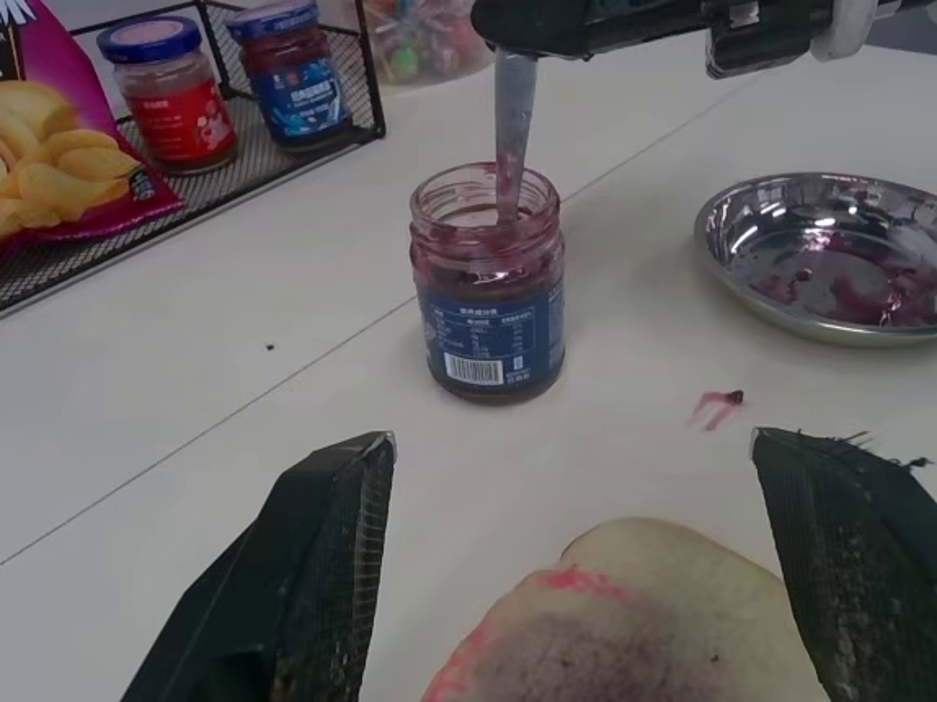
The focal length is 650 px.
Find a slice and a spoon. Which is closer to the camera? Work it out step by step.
Slice: at (629, 684), depth ≈ 16.9 cm
Spoon: at (511, 121), depth ≈ 22.6 cm
Compare the depths: 16.9 < 22.6
Answer: slice
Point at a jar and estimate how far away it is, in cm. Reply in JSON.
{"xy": [487, 278], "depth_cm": 22.1}
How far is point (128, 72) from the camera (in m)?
0.384
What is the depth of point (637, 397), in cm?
26.5
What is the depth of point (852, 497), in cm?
7.4
